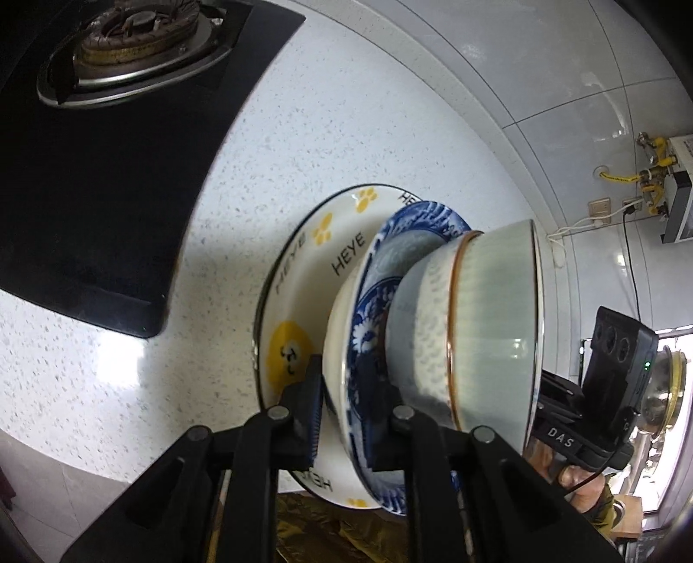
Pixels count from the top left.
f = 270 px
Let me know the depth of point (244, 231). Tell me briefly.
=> About 14 centimetres.
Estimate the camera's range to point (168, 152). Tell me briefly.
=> 11 centimetres from the camera.
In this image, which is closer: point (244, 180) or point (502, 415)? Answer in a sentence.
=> Point (502, 415) is closest.
